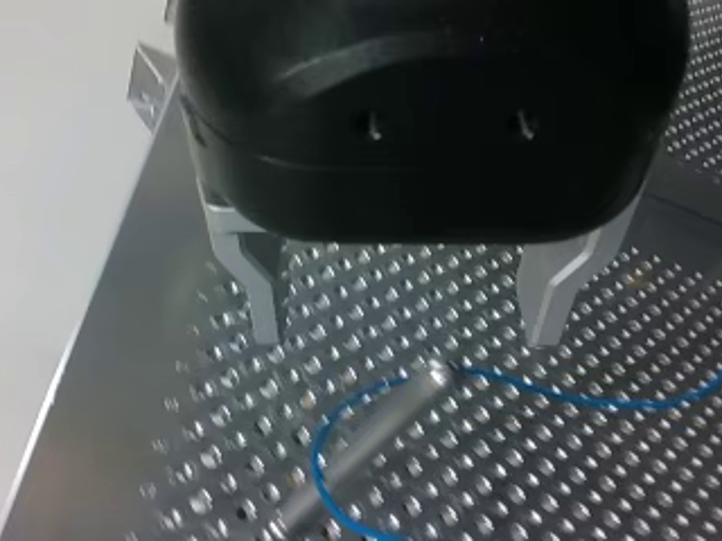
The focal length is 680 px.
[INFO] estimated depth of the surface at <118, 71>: 16.9 in
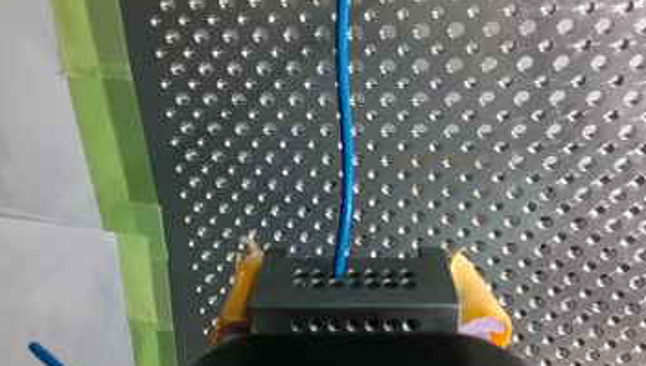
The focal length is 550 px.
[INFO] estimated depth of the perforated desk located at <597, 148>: 12.9 in
